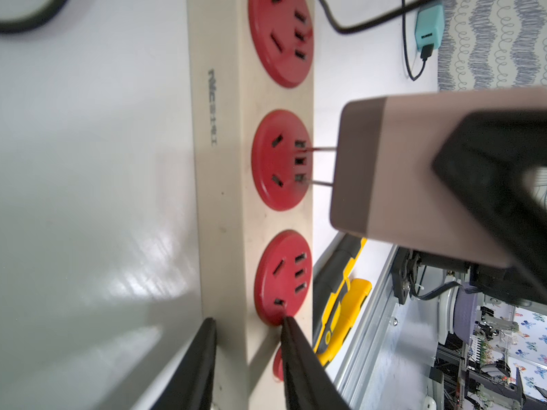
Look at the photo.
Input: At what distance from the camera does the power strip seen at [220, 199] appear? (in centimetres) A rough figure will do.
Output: 8
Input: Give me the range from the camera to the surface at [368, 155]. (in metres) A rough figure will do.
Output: 0.07
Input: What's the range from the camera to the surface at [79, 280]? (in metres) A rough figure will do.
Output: 0.06
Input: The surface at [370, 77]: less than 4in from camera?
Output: nope
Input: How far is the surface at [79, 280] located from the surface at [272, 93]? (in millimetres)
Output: 83
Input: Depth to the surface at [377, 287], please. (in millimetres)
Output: 290
